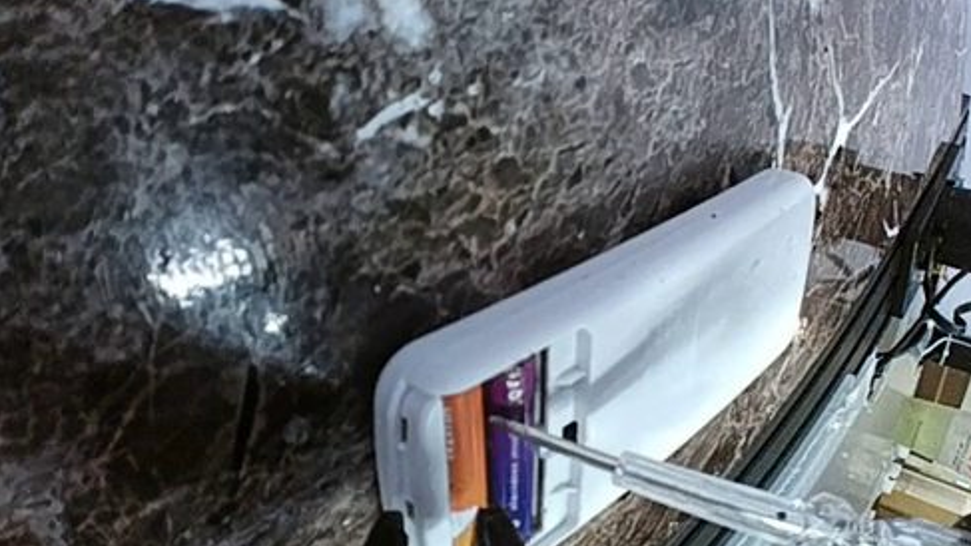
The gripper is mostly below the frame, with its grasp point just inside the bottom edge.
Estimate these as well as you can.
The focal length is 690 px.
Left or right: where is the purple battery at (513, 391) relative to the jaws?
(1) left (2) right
2
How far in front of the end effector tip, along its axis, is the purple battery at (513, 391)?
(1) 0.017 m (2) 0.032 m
1
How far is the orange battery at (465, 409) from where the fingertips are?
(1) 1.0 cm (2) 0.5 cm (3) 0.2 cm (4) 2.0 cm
4
